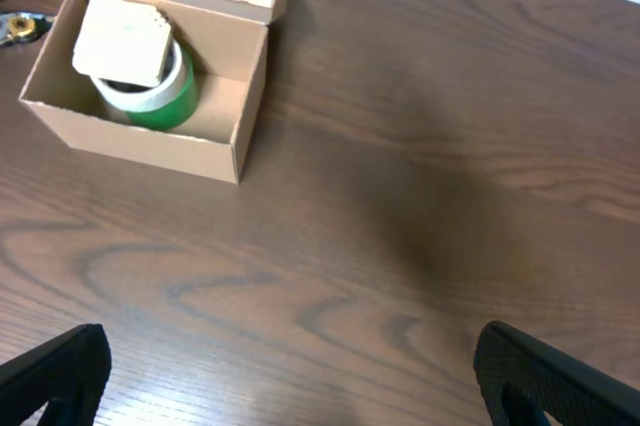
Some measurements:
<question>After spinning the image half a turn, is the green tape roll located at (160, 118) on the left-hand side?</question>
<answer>no</answer>
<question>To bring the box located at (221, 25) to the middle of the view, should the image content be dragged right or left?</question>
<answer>right</answer>
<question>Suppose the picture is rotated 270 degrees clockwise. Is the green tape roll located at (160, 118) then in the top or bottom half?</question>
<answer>bottom</answer>
